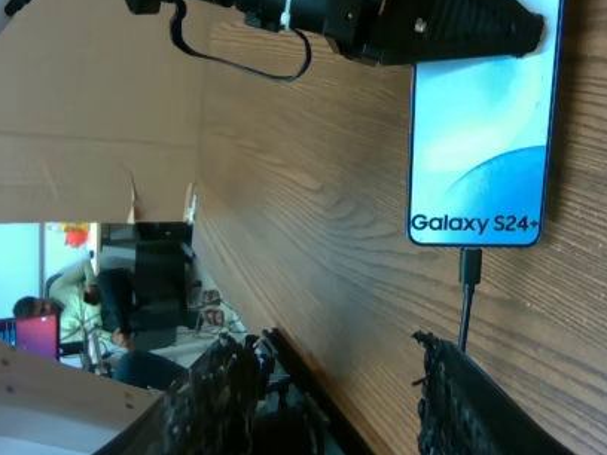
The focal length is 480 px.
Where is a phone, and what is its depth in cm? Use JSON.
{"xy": [484, 98], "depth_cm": 25.0}
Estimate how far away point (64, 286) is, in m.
2.711
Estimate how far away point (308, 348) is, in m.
0.524
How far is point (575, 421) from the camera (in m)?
0.266
